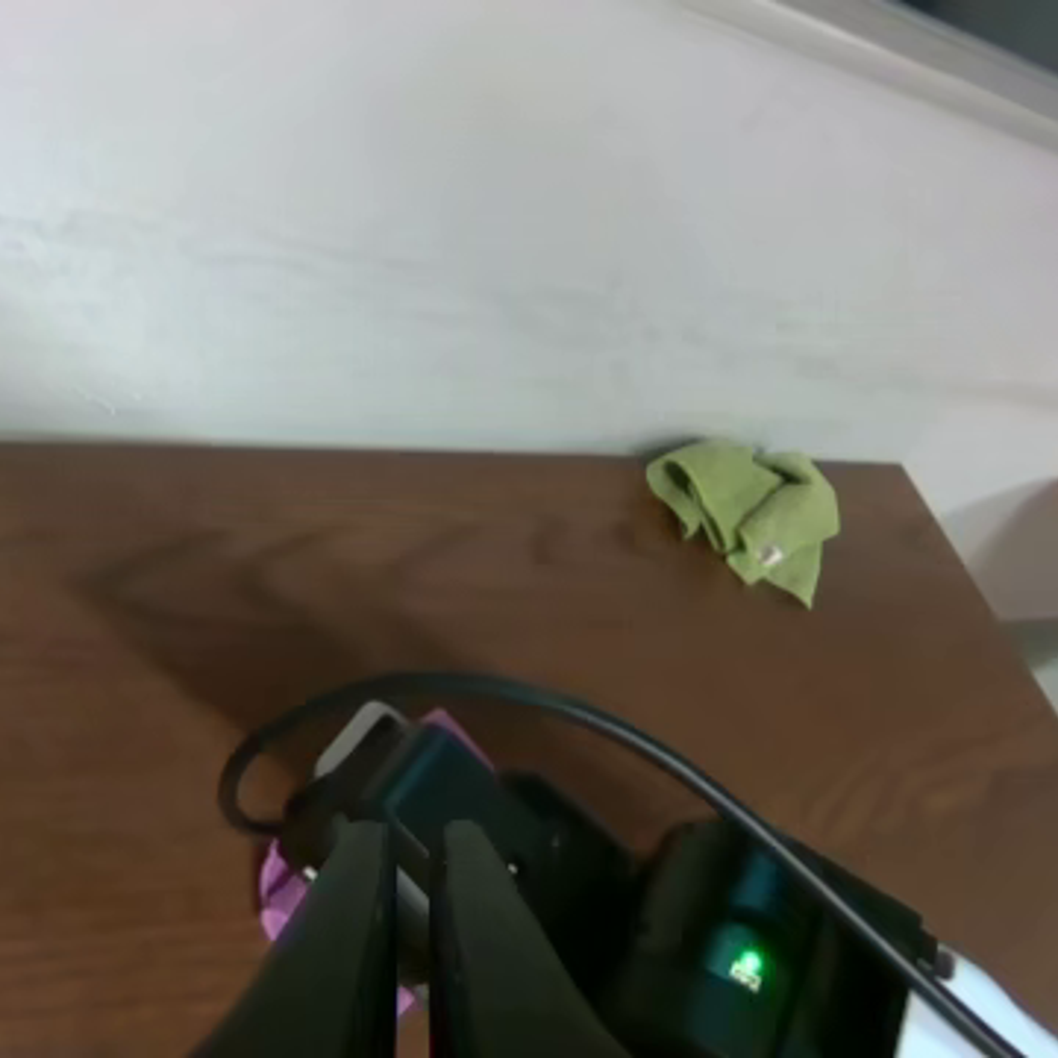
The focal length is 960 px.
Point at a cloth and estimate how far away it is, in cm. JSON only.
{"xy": [747, 498], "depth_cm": 81.5}
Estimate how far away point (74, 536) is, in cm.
57.6
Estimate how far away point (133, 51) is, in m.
0.442
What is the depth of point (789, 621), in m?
0.821
